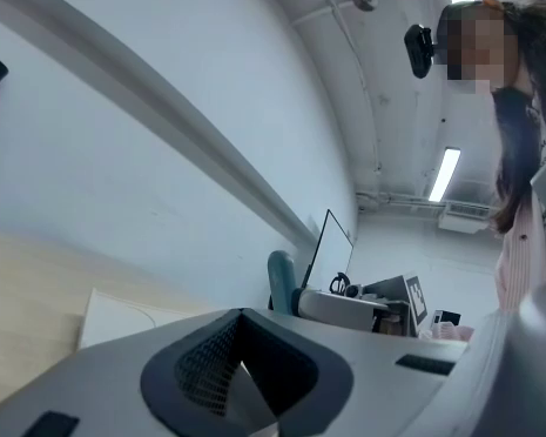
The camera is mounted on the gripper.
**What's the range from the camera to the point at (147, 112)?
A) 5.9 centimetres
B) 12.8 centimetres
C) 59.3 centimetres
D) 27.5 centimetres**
C

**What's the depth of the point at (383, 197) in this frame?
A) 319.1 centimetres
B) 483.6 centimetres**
A

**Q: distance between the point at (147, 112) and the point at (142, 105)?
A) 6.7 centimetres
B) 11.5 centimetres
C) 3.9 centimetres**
C

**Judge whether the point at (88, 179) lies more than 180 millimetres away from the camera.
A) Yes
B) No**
A

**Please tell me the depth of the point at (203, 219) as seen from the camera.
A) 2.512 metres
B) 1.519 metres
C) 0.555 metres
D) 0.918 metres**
D

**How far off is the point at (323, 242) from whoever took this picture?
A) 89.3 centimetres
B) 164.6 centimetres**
B

